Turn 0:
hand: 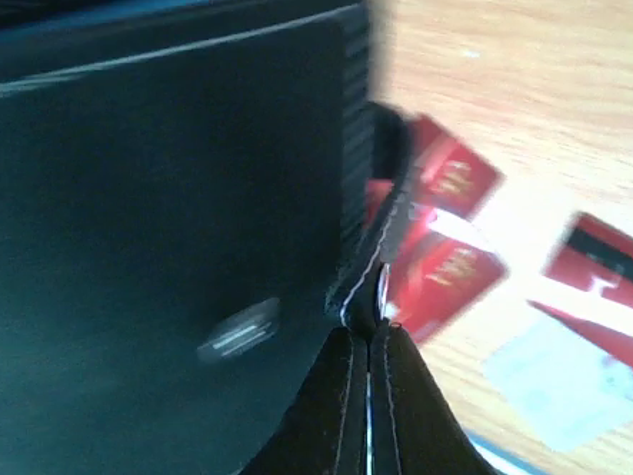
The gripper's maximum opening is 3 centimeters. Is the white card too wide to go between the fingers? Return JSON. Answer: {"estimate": true}
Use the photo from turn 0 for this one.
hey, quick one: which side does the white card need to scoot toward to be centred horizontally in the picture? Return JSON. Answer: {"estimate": "left"}
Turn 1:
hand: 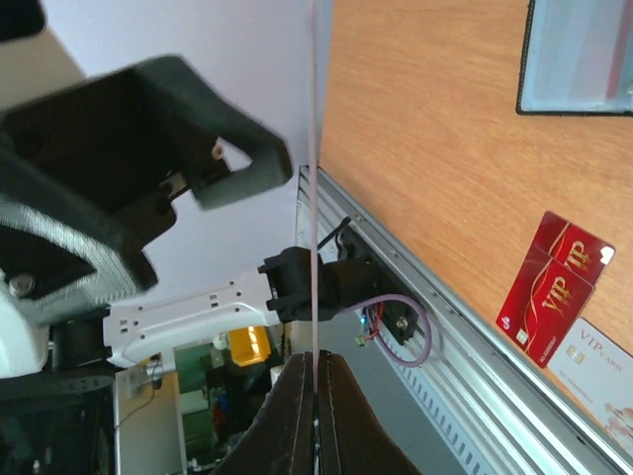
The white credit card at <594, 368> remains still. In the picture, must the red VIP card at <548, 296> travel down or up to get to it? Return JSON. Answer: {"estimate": "down"}
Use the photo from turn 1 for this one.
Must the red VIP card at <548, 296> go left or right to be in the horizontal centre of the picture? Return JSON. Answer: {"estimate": "left"}
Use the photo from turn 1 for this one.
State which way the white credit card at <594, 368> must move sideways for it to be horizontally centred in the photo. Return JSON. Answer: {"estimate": "left"}
